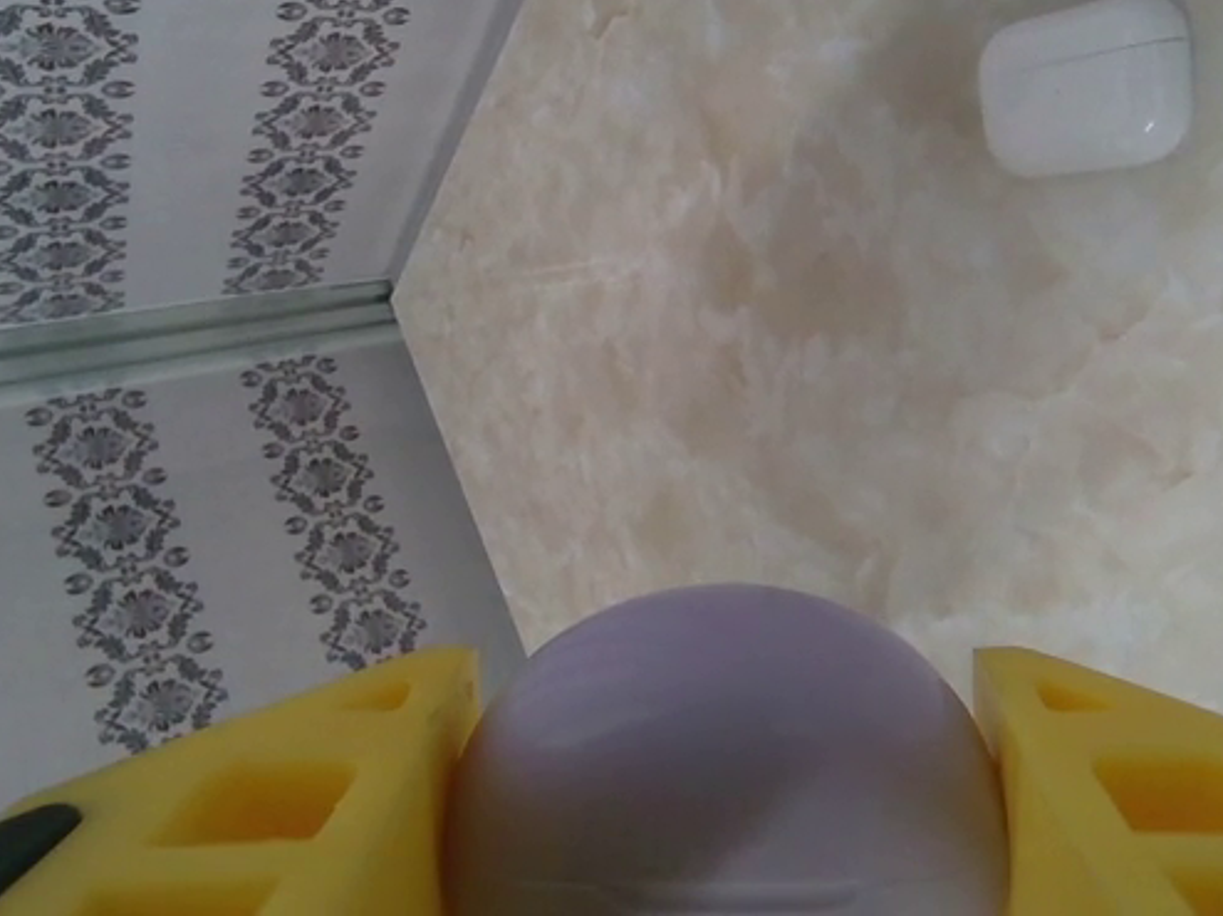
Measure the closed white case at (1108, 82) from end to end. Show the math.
True size ≈ 5.8 cm
Edge pixels: (978, 99), (1192, 72)
Size in the image = √((1192 - 978)² + (99 - 72)²) = 216 px
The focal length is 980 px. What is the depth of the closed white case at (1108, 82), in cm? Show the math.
Distance = focal length × true size / size in the image = 980 × 5.8 / 216 = 26.3 cm
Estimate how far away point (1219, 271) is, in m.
0.26
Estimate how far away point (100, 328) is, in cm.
66.6
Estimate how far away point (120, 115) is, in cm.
51.7
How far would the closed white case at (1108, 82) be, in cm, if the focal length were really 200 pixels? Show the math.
Distance = focal length × true size / size in the image = 200 × 5.8 / 216 = 5.4 cm
